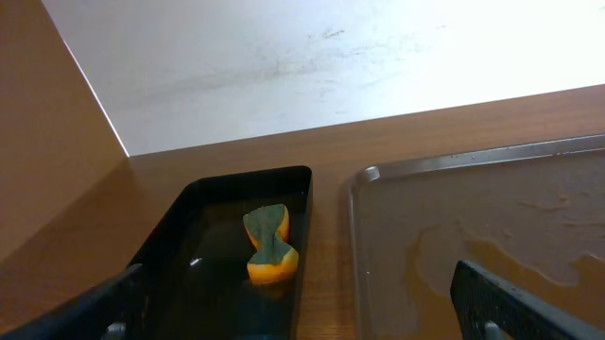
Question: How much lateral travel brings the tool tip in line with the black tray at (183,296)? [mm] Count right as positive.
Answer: -124

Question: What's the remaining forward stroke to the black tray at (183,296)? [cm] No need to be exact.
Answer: 16

